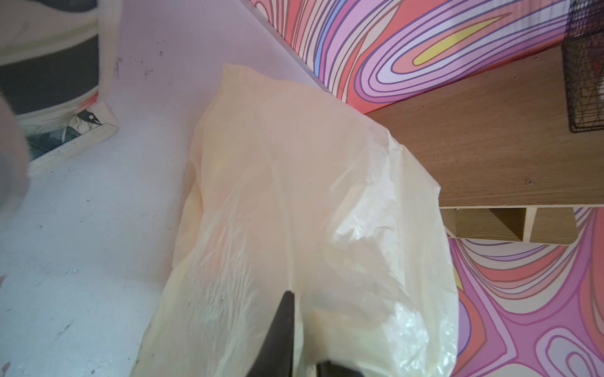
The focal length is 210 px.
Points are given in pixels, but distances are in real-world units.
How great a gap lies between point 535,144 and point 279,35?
487 millimetres

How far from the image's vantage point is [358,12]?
380 millimetres

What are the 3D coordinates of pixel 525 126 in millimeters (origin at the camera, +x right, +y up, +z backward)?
(376, 93, -357)

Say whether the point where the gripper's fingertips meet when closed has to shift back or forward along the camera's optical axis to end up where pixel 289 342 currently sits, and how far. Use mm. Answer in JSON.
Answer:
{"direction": "back", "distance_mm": 28}

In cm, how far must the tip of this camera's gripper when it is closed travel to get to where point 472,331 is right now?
76.0

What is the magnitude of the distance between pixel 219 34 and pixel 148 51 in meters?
0.112

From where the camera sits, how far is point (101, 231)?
208 millimetres

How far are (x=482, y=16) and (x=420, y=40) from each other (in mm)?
92

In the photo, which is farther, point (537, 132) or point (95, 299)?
point (537, 132)

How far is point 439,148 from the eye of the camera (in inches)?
17.37

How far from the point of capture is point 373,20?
387 millimetres

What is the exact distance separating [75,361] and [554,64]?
73.4cm

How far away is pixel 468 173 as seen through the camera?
0.392 metres

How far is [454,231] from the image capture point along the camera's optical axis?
0.620m

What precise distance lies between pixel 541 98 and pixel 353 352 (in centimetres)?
51.7

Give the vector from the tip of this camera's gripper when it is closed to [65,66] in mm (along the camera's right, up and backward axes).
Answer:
(-124, 109, -16)

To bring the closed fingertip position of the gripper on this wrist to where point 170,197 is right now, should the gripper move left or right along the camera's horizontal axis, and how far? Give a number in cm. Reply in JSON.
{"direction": "left", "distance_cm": 15.8}

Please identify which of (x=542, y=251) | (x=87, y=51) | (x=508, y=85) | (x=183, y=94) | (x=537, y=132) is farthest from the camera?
(x=542, y=251)

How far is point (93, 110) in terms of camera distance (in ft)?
0.652

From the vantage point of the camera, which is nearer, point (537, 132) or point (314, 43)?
point (537, 132)

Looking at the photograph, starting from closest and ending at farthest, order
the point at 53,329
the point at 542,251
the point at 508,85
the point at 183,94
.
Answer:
the point at 53,329
the point at 183,94
the point at 508,85
the point at 542,251

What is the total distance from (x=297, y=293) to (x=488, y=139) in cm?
45.7

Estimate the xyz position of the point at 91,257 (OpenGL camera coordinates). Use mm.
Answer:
(-203, -64, -201)

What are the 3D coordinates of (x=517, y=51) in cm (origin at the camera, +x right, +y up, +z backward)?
(39.8, 23.4, -39.2)

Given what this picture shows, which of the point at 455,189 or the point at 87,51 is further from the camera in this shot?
the point at 455,189

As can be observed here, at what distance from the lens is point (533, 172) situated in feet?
1.094

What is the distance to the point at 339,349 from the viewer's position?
0.063m
